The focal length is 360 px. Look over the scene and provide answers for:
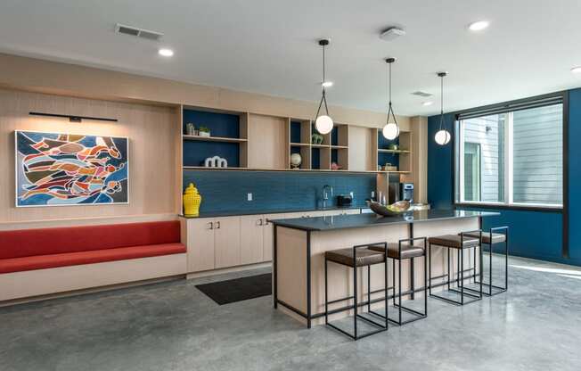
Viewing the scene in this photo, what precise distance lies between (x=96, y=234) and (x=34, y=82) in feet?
6.13

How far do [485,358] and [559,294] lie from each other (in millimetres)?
2159

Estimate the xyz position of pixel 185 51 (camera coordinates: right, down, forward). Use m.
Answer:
(-1.12, -1.44, 3.84)

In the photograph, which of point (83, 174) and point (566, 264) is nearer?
point (83, 174)

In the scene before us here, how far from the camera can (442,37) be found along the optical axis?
3484mm

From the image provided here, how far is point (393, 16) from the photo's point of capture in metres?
3.04

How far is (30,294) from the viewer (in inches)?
148

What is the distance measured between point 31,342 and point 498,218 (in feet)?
22.1

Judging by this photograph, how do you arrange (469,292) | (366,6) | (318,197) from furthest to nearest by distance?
(318,197) > (469,292) > (366,6)

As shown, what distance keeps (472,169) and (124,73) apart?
20.4 ft

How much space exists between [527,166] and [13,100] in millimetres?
7475

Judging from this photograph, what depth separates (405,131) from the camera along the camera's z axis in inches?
296

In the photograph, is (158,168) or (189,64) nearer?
(189,64)

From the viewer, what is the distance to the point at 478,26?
3.20 metres

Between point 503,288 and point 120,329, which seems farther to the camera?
point 503,288

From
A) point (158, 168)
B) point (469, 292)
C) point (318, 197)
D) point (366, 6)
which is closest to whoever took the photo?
point (366, 6)

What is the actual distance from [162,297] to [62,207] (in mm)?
1744

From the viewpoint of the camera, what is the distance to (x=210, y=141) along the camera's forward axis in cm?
550

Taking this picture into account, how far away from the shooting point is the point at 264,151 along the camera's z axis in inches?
231

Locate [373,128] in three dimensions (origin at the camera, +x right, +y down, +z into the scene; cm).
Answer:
(165, -112, 711)

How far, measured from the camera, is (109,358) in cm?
261

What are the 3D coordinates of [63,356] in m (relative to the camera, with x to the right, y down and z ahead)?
(-1.67, 1.26, 2.64)

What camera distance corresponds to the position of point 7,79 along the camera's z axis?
12.5 ft
